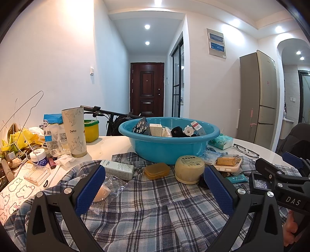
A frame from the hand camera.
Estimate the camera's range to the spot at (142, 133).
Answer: 38.8 cm.
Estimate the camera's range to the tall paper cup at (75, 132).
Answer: 32.4 cm.
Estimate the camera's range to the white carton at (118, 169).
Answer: 24.7 cm.
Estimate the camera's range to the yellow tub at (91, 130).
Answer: 48.0 cm.
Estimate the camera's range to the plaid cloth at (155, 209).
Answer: 18.2 cm.
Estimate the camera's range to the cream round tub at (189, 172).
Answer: 24.0 cm.
